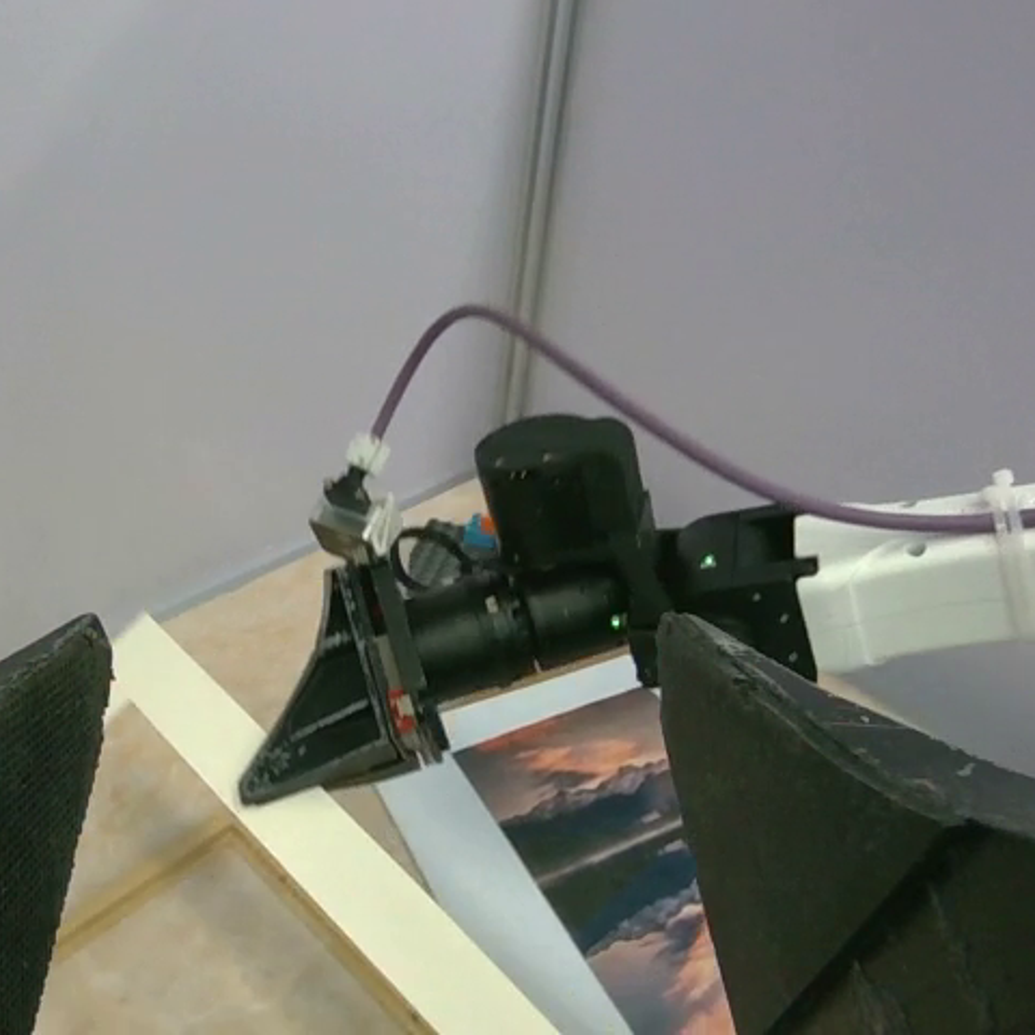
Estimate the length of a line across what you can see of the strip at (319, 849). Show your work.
Actual size: about 3.7 cm
Edges: (289, 879), (351, 819)
Size in pixels = sqrt((351 - 289)^2 + (879 - 819)^2) = 86 px
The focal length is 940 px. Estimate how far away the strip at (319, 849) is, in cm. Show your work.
Distance from the camera = focal length * actual size / size in pixels = 940 * 3.7 / 86 = 40.4 cm
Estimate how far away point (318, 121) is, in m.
0.773
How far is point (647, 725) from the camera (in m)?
0.794
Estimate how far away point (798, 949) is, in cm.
9.7
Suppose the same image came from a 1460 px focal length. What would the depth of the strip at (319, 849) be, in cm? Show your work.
Distance from the camera = focal length * actual size / size in pixels = 1460 * 3.7 / 86 = 62.8 cm
